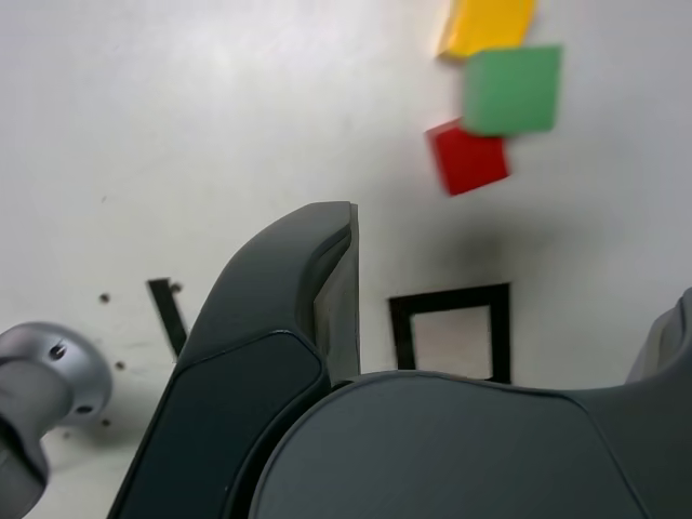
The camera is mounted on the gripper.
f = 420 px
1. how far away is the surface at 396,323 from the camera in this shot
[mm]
Around 344 millimetres
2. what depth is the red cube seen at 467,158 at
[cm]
Around 27.0 centimetres
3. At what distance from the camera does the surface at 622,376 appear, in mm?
Around 347 millimetres
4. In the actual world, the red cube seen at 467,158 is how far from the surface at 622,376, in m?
Around 0.235 metres
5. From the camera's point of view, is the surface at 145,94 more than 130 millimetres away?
Yep
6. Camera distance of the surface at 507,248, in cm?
Around 31.4 centimetres
